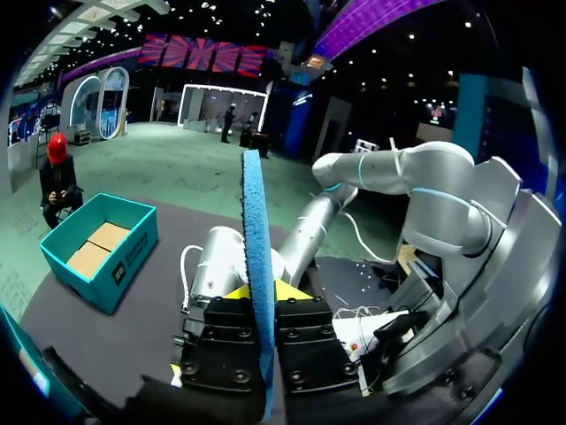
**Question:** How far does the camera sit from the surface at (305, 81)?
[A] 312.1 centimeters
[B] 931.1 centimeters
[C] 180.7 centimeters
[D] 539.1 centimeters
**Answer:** [D] 539.1 centimeters

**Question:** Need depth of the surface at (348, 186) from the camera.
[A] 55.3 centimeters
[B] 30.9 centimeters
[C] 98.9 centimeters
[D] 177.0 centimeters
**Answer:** [A] 55.3 centimeters

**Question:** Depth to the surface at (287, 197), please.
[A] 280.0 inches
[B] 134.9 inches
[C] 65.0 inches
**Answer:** [B] 134.9 inches

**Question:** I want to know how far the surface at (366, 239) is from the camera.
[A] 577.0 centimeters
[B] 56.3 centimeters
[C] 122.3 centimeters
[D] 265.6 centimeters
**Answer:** [D] 265.6 centimeters

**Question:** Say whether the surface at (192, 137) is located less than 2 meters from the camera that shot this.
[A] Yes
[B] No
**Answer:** [B] No

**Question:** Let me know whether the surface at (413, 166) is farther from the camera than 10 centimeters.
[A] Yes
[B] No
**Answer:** [A] Yes

